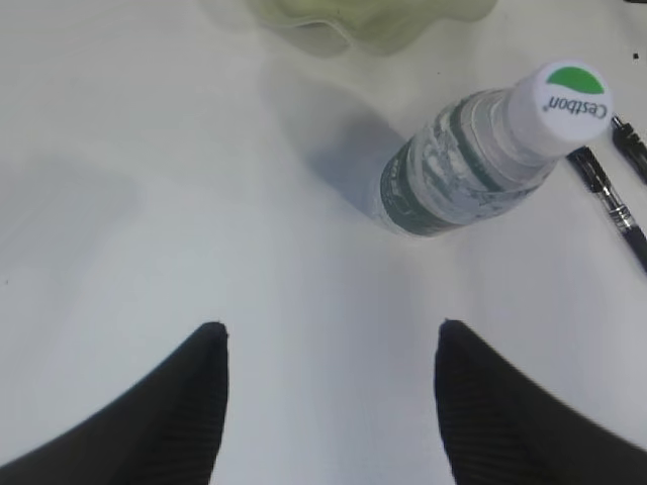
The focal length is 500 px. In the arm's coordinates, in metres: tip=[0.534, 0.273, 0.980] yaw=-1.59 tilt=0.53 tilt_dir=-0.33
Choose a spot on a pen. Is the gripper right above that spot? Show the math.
Pen: pixel (582, 159)
Going straight down, the gripper lands at: (274, 316)
Error right in the picture ≈ 0.218 m
Error up in the picture ≈ 0.111 m
Picture right, in the arm's axes = (cos(yaw), sin(yaw)) = (cos(-1.59), sin(-1.59)) = (-0.019, -1.000)
Picture up, in the arm's axes = (-sin(yaw), cos(yaw)) = (1.000, -0.019)
Move = error right × picture right + error up × picture up = 0.218 × (-0.019, -1.000) + 0.111 × (1.000, -0.019) = (0.107, -0.220) m
Goal = tip + move = (0.534, 0.273) + (0.107, -0.220) = (0.641, 0.053) m
Length of the move = √(0.107² + (-0.220)²) = 0.245 m
Lined up (within 0.02 m)? 0.245 ≥ 0.02, so no
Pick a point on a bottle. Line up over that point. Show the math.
Bottle: pixel (495, 143)
Going straight down, the gripper lands at: (274, 316)
Error right in the picture ≈ 0.075 m
Error up in the picture ≈ 0.073 m
Picture right, in the arm's axes = (cos(yaw), sin(yaw)) = (cos(-1.59), sin(-1.59)) = (-0.019, -1.000)
Picture up, in the arm's axes = (-sin(yaw), cos(yaw)) = (1.000, -0.019)
Move = error right × picture right + error up × picture up = 0.075 × (-0.019, -1.000) + 0.073 × (1.000, -0.019) = (0.072, -0.076) m
Goal = tip + move = (0.534, 0.273) + (0.072, -0.076) = (0.606, 0.197) m
Length of the move = √(0.072² + (-0.076)²) = 0.105 m
Already lined up (within 0.02 m)? 0.105 ≥ 0.02, so no
